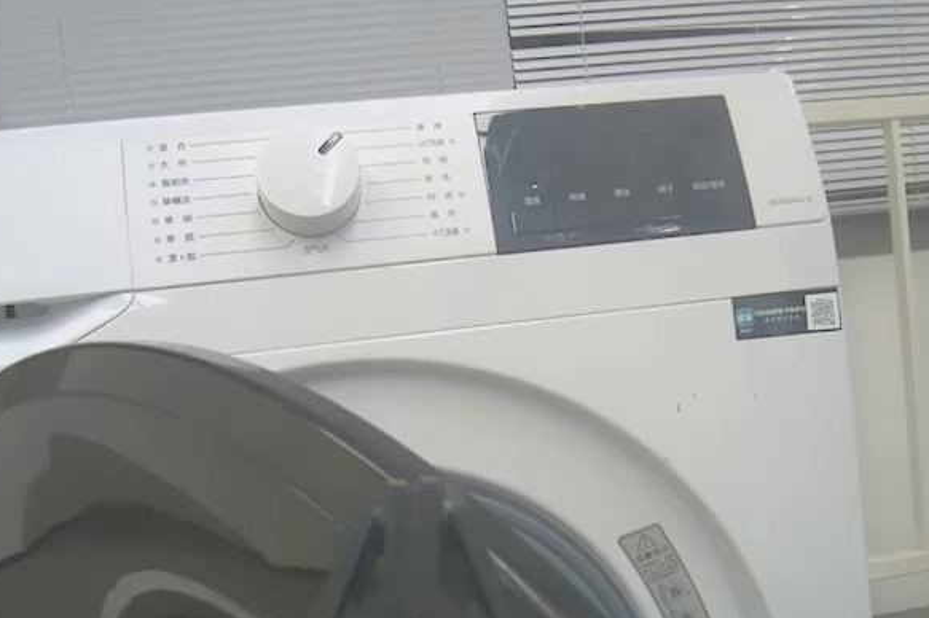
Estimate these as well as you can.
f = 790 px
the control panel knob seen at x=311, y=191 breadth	0.05 meters
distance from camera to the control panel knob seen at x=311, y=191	0.40 meters
